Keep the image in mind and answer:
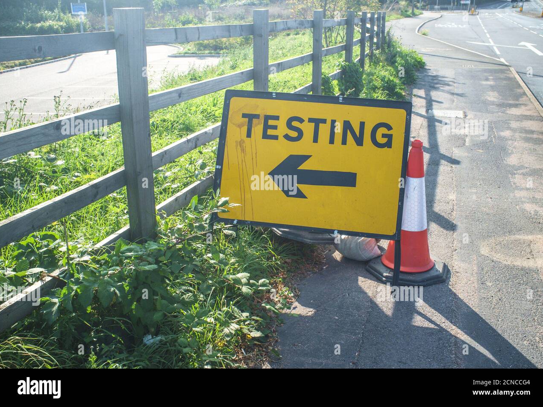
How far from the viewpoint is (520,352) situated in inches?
130

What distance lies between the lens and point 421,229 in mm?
4342

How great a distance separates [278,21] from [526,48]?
23.8m

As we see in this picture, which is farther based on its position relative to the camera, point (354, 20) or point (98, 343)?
point (354, 20)

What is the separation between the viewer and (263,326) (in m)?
3.52

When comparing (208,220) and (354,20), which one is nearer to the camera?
(208,220)

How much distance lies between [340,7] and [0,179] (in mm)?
18362

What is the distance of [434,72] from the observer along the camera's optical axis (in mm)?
17179

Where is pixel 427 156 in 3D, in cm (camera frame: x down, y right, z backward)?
(-70, 231, -779)

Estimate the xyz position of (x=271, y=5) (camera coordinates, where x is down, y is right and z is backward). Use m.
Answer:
(-24.09, 0.00, -63.94)

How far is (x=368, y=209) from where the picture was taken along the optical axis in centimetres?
425

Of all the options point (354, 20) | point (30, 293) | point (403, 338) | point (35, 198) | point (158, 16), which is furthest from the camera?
point (158, 16)

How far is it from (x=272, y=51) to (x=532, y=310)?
61.4 feet

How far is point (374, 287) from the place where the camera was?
13.7 ft

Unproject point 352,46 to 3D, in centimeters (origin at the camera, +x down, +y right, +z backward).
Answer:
(-330, 170, -1104)

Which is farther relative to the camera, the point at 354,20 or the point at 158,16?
the point at 158,16

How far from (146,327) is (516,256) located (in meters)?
3.25

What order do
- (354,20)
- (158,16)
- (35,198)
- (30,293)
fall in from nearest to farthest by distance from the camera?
(30,293), (35,198), (354,20), (158,16)

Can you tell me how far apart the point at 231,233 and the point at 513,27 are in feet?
149

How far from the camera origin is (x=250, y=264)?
4177 millimetres

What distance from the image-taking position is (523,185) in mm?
6502

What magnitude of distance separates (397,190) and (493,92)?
1061 cm
